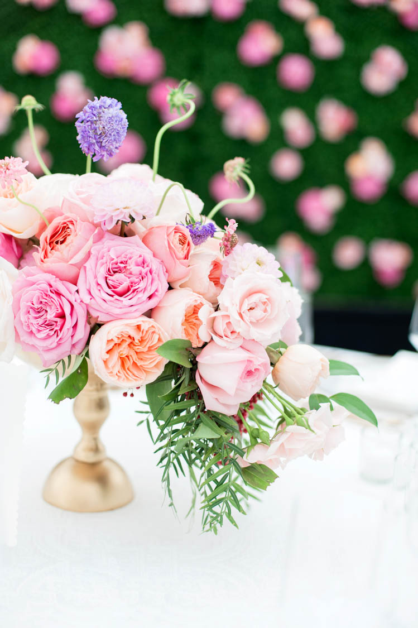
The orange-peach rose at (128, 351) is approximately 0.074 m in width.
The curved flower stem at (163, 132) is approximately 0.006 m in width.
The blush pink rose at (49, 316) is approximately 0.090 m in width.
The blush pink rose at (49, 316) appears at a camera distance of 0.822 m.
